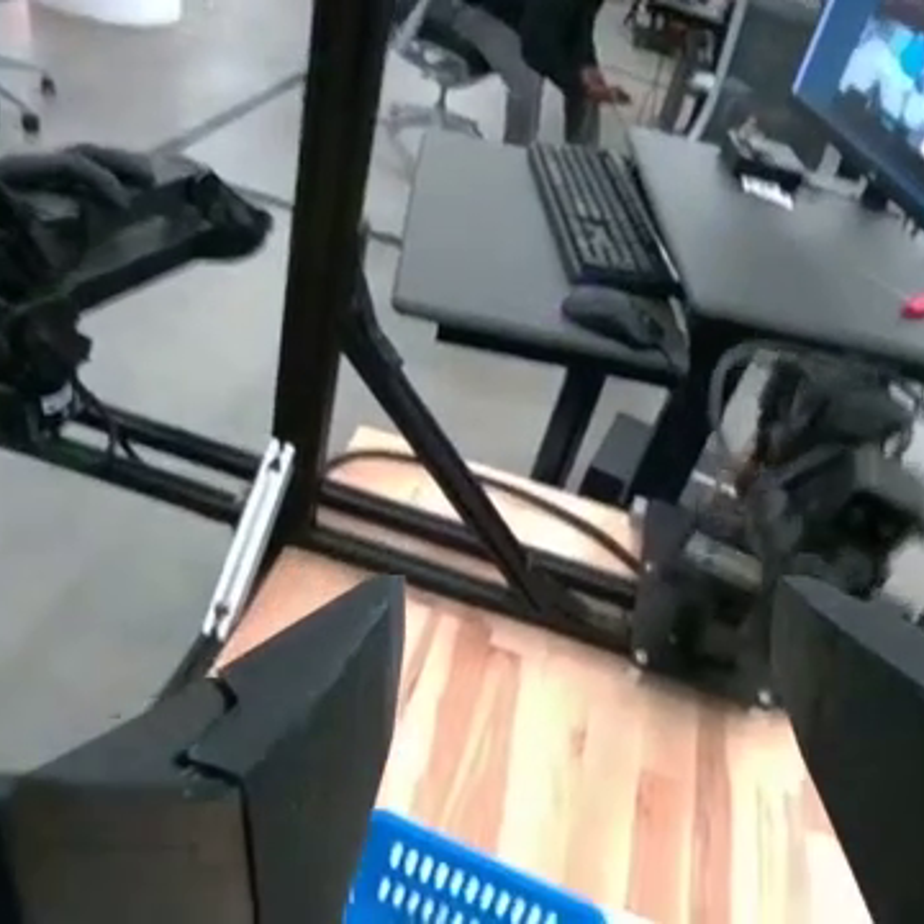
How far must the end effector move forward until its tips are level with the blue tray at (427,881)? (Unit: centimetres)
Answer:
17.2 centimetres
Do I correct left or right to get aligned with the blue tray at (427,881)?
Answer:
left
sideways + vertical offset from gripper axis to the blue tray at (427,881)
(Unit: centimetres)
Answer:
left by 4.7 centimetres / down by 23.2 centimetres
